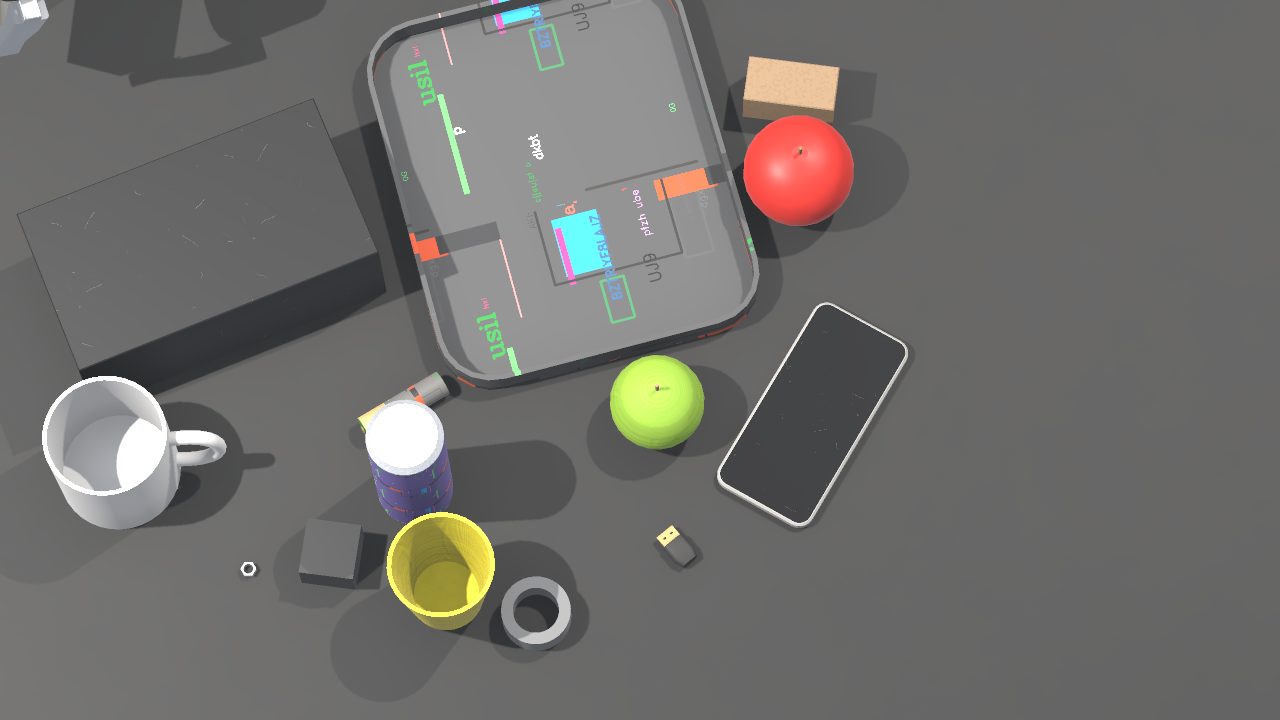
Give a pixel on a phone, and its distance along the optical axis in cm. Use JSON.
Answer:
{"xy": [812, 415], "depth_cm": 304.0}

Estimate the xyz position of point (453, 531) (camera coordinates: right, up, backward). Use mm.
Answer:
(-128, -118, -2964)

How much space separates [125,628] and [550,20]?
0.539 m

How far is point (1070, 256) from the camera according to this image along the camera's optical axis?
3082 millimetres

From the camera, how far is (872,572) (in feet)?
9.887

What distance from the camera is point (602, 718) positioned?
2.984 metres

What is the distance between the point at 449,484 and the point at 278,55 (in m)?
0.360

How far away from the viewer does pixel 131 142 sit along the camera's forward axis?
10.216 ft

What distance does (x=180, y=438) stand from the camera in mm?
2966

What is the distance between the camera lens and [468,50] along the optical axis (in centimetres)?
313.0

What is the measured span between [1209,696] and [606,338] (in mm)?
492

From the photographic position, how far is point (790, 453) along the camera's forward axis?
9.945 feet

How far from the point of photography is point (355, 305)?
3.075m

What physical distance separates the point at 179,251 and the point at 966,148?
57.1 centimetres

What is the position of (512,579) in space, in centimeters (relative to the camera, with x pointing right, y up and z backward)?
(-8.9, -15.3, -301.4)

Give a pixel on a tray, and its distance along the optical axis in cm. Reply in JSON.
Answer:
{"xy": [561, 184], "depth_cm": 309.8}
